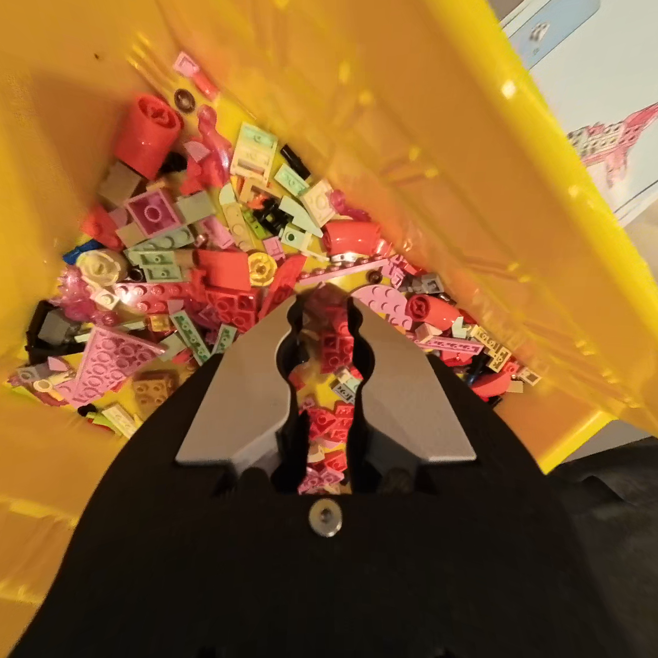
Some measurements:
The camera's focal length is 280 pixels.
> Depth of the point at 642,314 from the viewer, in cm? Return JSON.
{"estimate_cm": 6.8}
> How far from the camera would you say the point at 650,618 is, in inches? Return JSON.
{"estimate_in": 9.4}
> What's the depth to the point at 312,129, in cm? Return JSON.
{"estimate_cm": 9.6}
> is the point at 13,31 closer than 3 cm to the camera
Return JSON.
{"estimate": false}
